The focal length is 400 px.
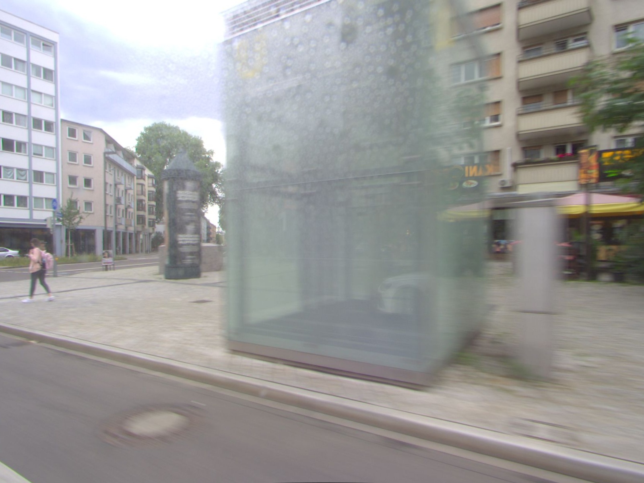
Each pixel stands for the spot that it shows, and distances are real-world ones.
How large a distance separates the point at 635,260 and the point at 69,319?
15523 millimetres

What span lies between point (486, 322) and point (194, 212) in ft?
43.5

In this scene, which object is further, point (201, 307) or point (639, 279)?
point (639, 279)

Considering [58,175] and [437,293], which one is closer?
[437,293]

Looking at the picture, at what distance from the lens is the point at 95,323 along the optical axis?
754 centimetres

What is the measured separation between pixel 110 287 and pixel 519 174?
20392 mm

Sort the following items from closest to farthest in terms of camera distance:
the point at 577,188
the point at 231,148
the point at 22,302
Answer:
the point at 231,148 → the point at 22,302 → the point at 577,188

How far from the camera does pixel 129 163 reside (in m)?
61.6

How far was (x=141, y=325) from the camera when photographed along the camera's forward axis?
24.2 feet

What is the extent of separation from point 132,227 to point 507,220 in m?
59.3

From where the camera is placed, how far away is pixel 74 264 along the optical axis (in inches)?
1172

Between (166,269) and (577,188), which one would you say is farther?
(577,188)

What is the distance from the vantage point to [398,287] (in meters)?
4.01

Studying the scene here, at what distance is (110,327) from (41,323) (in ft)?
5.33

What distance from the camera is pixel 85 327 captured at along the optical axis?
7.20m

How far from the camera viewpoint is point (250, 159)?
5099 mm

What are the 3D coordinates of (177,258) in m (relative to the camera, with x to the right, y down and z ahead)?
(-5.99, 0.69, 16.38)

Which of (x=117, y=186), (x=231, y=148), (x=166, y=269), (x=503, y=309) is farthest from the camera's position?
(x=117, y=186)

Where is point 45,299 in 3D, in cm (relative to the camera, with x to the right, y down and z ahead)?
(-786, 159, 1120)

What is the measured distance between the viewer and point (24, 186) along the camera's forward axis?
43.0 m

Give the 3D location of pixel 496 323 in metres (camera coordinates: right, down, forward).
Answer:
(3.32, 1.50, 7.51)

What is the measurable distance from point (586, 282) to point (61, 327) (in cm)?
1462

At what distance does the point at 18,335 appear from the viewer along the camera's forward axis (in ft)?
23.1
